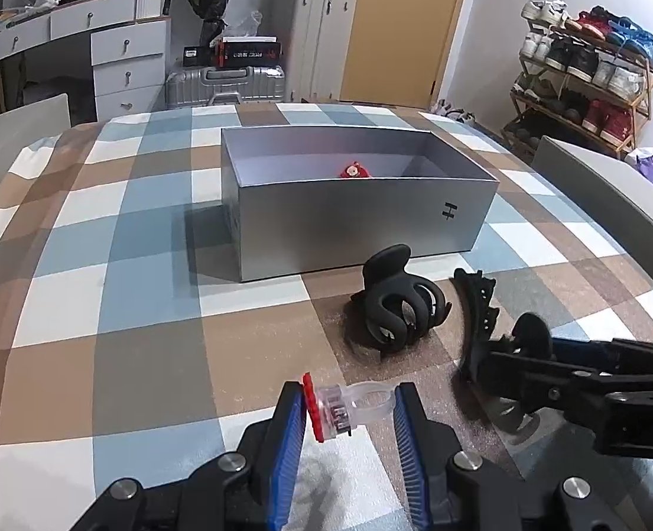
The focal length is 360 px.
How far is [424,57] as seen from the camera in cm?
211.4

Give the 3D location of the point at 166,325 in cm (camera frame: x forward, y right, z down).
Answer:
(18.4, -8.8, 3.1)

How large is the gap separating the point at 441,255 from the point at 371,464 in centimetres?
17.1

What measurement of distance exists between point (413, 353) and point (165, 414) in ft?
0.430

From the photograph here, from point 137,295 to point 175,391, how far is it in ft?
0.239

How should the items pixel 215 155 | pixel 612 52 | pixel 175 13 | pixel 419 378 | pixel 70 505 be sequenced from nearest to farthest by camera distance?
pixel 70 505 → pixel 419 378 → pixel 215 155 → pixel 612 52 → pixel 175 13

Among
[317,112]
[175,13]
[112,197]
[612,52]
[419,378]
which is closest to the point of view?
[419,378]

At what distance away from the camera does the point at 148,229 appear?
0.809ft

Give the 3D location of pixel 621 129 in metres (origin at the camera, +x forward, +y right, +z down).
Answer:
(1.011, 1.137, -0.581)

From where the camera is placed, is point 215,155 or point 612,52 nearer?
point 215,155

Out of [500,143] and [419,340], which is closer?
[419,340]

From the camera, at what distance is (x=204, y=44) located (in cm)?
153.7

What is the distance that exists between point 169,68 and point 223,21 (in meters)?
0.413

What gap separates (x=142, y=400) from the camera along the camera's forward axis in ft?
0.484

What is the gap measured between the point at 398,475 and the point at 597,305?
0.240 metres

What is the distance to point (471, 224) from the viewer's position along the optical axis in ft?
0.835

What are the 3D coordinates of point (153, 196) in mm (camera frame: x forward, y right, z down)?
(284, -147, -62)

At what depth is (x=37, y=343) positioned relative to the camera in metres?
0.158

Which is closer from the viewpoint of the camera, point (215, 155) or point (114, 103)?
point (215, 155)

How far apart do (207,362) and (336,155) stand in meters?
0.194

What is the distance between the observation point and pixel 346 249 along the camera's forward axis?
22.8 cm

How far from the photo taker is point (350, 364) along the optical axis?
0.180m

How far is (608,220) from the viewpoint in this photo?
39.4 cm
